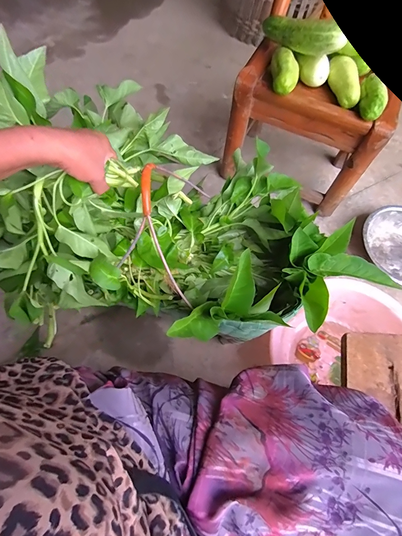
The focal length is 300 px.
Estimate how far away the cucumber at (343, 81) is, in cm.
68.9
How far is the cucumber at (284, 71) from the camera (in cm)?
68.3
